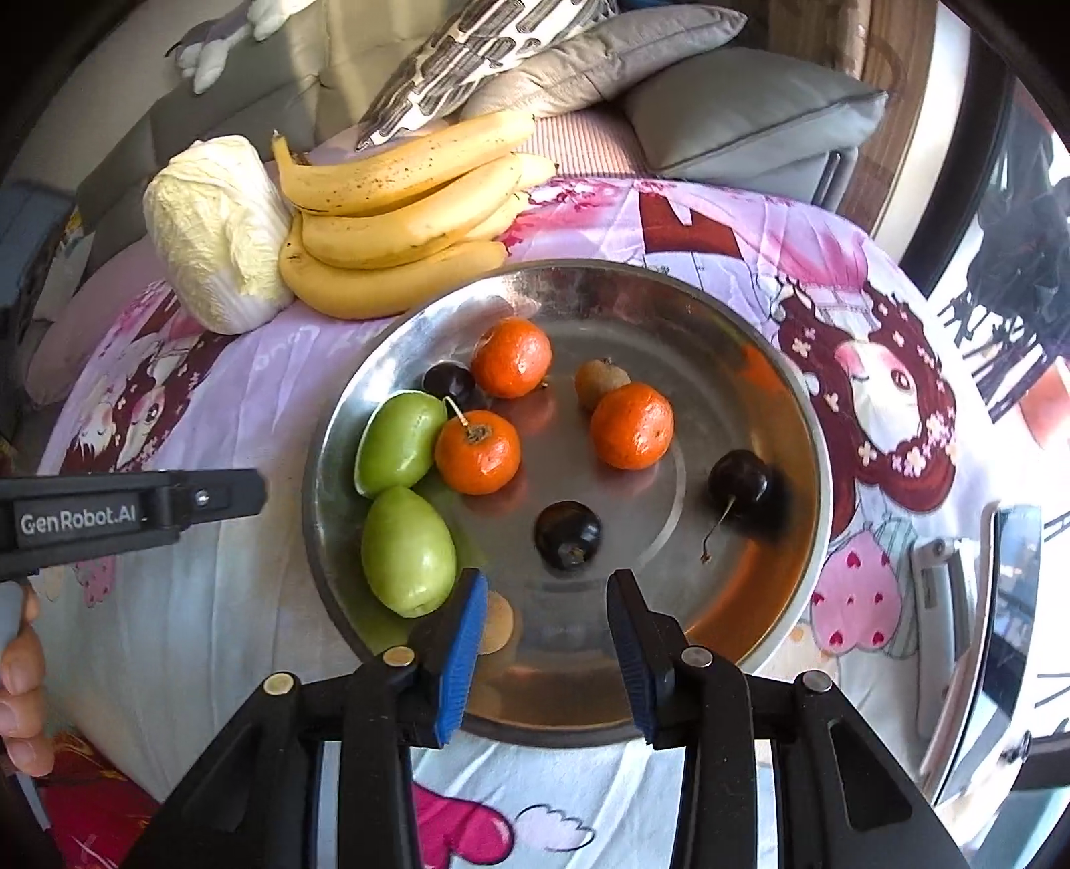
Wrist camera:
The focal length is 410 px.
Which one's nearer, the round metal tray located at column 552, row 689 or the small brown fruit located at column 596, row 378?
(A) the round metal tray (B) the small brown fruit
A
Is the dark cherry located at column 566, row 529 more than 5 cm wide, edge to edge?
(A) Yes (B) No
B
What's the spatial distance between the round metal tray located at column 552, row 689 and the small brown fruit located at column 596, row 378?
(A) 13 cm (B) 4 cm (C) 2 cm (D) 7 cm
A
